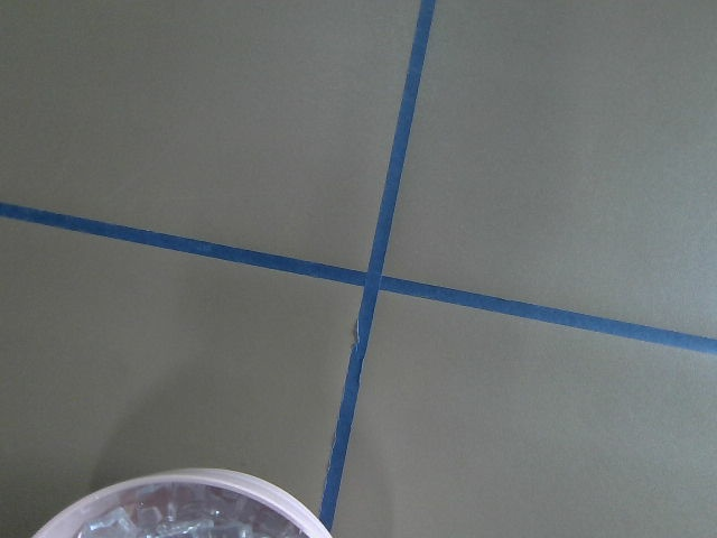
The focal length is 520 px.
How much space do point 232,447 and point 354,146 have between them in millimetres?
226

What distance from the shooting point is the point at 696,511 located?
1.125ft

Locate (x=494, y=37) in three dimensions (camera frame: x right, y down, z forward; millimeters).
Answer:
(96, -164, 370)

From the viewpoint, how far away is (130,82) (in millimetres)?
376

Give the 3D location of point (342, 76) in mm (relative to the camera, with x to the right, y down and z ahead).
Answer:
(-13, -137, 372)

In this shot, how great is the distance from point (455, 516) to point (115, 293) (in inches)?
11.01

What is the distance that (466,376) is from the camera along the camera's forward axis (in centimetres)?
35.4

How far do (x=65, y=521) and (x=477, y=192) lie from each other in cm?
31.3

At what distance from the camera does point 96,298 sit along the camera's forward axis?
36.6 centimetres

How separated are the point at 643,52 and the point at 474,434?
29.3 centimetres

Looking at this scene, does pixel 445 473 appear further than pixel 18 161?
No

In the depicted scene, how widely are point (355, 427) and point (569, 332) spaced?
16.0 centimetres

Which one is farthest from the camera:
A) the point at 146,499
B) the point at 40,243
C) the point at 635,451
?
the point at 40,243

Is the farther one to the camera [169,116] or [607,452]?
[169,116]

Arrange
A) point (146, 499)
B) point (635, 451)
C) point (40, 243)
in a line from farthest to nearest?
point (40, 243) > point (635, 451) > point (146, 499)

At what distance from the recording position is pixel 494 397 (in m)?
0.352

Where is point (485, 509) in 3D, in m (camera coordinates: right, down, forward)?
(0.084, 0.162, 0.347)

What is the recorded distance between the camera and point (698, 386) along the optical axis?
34.9 cm

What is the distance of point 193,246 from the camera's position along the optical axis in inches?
14.41

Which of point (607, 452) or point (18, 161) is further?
point (18, 161)

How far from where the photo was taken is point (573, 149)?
0.362 metres

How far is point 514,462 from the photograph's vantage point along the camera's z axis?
0.349 metres

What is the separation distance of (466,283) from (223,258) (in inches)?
6.73
